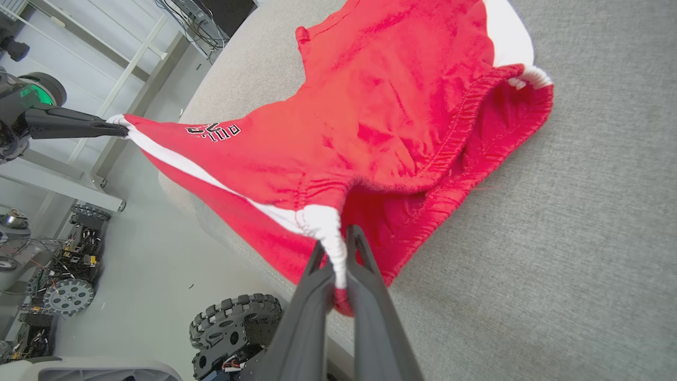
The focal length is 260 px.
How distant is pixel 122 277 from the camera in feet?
4.27

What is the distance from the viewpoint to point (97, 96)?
1757 mm

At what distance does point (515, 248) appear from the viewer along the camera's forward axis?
0.15 meters

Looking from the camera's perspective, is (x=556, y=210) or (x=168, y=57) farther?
(x=168, y=57)

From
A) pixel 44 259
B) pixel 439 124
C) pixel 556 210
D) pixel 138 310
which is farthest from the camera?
pixel 44 259

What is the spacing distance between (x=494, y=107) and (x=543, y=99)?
0.03 meters

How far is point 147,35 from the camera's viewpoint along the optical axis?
5.898ft

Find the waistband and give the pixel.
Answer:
(330, 237)

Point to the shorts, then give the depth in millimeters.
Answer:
(371, 133), 212 millimeters

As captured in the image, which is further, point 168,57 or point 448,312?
point 168,57

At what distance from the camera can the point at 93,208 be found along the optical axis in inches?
59.89

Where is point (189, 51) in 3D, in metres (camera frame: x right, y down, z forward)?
(-1.080, -1.175, 1.859)

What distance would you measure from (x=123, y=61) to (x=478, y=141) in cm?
249.1

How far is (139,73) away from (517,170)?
2511 millimetres

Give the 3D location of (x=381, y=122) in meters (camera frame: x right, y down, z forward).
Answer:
(0.036, -0.073, 0.212)

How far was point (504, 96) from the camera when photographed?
0.17 metres

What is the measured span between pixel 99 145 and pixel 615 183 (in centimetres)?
255.3

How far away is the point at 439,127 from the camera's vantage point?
18.7 centimetres

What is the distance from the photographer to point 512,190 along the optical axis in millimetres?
163
